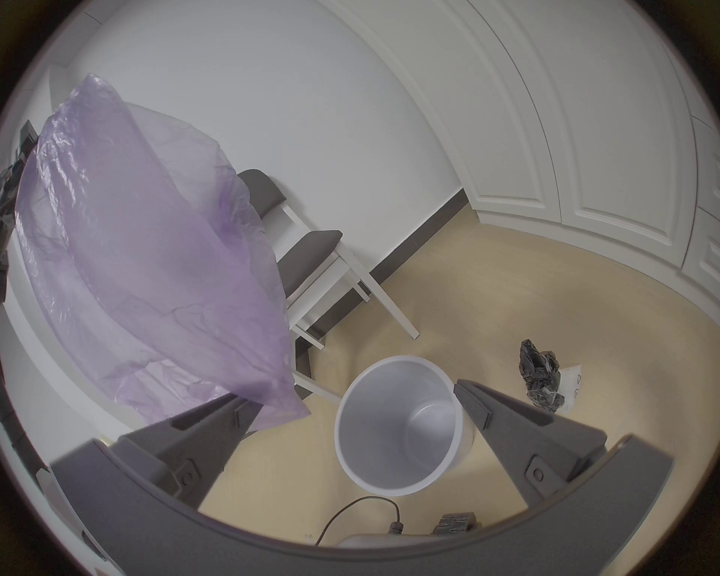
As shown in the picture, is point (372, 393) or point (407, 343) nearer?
point (372, 393)

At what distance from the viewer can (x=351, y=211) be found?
0.812m

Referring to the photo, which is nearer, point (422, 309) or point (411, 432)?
point (411, 432)

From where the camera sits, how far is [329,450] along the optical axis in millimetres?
517

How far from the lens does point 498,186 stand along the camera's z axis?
21.34 inches

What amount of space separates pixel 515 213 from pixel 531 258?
0.577 ft

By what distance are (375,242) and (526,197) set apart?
64.0 cm

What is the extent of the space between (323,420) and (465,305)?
646 mm

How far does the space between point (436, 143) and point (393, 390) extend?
1.077 meters

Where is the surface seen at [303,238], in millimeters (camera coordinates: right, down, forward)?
(-202, -180, 673)

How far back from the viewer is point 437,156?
2.691ft

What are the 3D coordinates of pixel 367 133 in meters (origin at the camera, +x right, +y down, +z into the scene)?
(0.034, -0.663, 0.695)

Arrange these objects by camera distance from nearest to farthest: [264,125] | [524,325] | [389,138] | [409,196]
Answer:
[524,325], [264,125], [389,138], [409,196]

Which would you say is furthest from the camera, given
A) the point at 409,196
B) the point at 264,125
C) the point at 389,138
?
the point at 409,196

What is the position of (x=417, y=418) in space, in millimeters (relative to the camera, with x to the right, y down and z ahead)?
(153, 339, 437)

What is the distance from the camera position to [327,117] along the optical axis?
2.047 ft

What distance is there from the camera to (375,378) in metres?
0.366

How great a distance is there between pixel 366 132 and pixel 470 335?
2.873ft

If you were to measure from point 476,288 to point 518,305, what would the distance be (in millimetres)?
160

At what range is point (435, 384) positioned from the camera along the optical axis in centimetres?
34.5

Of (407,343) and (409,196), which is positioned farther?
(409,196)

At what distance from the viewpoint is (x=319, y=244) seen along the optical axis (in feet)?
1.444

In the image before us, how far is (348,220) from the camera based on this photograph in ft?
2.705
